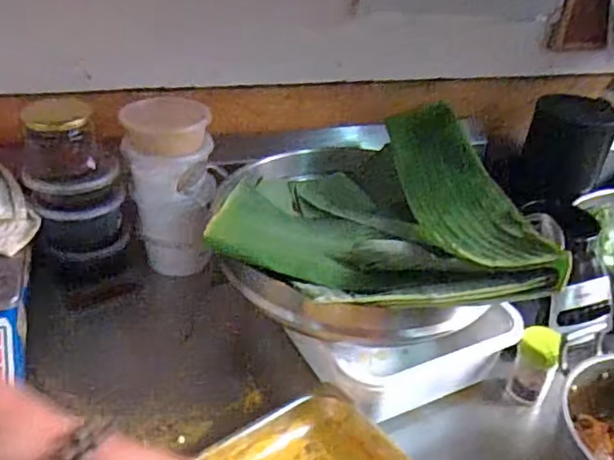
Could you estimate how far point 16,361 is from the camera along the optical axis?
0.619 metres

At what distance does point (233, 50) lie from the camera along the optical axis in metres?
0.867

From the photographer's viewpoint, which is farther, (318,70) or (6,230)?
(318,70)

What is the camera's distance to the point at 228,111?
89.2 cm

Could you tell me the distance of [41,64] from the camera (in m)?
0.791

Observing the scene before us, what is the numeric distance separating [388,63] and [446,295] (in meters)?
0.515

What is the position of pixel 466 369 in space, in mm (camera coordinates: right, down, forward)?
(181, 159, 674)

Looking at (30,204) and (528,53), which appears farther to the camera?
(528,53)

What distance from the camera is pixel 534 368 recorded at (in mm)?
664

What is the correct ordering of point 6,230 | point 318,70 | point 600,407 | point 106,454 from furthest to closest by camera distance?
point 318,70 → point 6,230 → point 600,407 → point 106,454

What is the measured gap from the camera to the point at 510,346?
2.185 ft

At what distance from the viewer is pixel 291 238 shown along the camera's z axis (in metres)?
0.685

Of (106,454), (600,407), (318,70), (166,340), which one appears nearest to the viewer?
(106,454)

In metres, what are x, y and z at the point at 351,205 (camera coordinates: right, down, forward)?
(0.062, -0.034, 0.827)

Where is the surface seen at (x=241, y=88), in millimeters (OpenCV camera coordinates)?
(-99, -214, 889)

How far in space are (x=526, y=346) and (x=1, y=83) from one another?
73.8cm

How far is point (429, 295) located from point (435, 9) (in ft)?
1.847

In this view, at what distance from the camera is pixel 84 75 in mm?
793

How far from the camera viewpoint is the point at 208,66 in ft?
2.822

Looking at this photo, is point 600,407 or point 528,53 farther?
point 528,53

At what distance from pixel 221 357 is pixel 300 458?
260mm

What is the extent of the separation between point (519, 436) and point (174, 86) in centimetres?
64.5

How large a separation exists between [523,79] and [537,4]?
0.123 m
